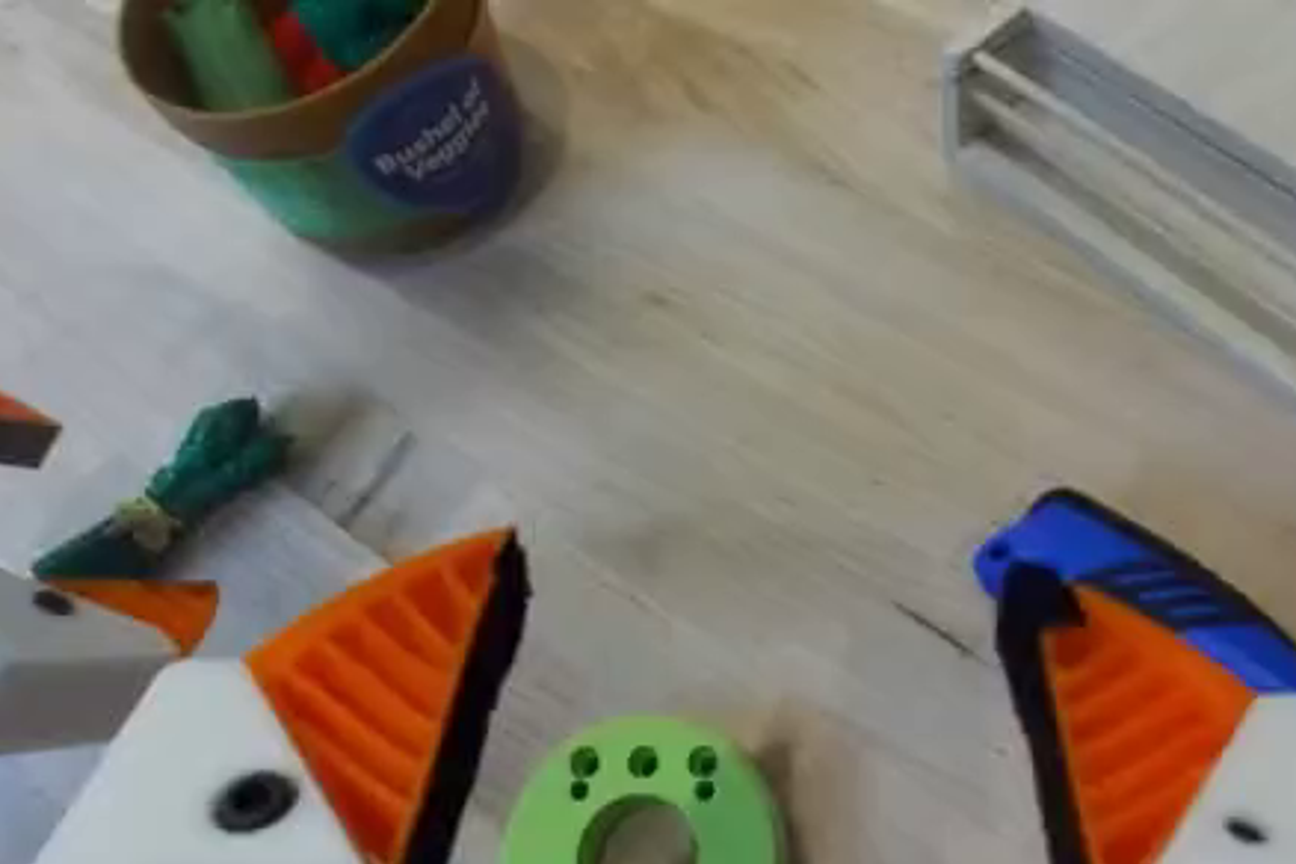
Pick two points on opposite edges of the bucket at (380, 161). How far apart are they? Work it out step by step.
Real size ≈ 12.9 cm
Edge pixels: (173, 125), (519, 125)
Size in pixels = 519 - 173 = 346 px
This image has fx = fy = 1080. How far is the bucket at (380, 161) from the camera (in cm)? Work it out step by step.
Distance = focal length · real size / size in pixels = 1080 · 12.9 / 346 = 40.3 cm
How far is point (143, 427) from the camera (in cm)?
45.6
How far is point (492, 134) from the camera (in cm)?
44.0
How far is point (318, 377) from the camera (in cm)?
45.0
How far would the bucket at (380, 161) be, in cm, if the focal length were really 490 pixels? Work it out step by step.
Distance = focal length · real size / size in pixels = 490 · 12.9 / 346 = 18.3 cm
